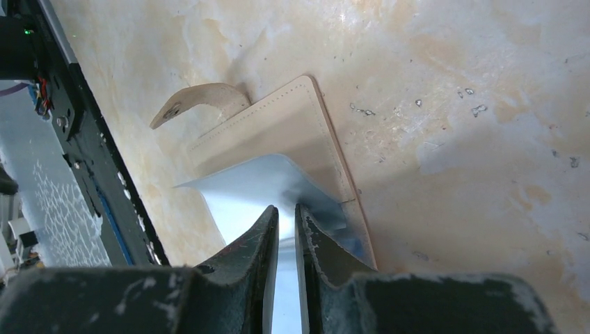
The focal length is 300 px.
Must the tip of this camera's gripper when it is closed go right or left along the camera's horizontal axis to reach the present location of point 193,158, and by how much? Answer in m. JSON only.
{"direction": "left", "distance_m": 0.065}

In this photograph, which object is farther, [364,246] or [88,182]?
[88,182]

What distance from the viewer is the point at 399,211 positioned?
120mm

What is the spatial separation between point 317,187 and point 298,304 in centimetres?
7.6

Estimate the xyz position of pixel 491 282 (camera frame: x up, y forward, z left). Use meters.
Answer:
(-0.013, 0.033, -0.022)

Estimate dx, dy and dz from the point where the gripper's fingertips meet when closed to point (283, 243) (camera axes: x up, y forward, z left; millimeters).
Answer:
(-20, 15, 2)

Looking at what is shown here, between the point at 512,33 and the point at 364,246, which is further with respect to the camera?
the point at 364,246

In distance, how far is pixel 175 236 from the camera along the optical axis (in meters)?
0.248

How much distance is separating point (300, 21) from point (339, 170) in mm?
66

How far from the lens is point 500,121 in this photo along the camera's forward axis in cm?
9.2

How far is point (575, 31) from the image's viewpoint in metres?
0.078

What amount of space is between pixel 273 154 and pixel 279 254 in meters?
0.057

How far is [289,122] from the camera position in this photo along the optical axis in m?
0.144

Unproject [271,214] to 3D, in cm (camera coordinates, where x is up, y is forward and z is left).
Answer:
(-1.9, 12.5, 1.0)

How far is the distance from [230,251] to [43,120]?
1.462 ft

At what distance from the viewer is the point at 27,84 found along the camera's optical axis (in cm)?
39.2

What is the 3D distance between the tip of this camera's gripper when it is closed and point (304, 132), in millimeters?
39

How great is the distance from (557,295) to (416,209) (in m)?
0.049

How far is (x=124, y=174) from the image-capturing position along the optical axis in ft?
0.935

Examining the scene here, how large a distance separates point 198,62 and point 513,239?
0.568 ft

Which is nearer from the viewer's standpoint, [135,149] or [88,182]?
[135,149]

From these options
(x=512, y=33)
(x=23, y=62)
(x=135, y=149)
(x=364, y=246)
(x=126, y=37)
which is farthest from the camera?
(x=23, y=62)

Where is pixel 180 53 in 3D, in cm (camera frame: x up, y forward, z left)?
(7.1, 18.5, 7.1)

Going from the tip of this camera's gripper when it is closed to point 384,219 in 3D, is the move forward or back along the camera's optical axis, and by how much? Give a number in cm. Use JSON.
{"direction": "back", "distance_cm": 2.4}

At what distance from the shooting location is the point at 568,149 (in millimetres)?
84

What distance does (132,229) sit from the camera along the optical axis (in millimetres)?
300

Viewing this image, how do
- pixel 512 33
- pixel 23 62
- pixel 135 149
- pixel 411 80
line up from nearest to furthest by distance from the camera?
1. pixel 512 33
2. pixel 411 80
3. pixel 135 149
4. pixel 23 62
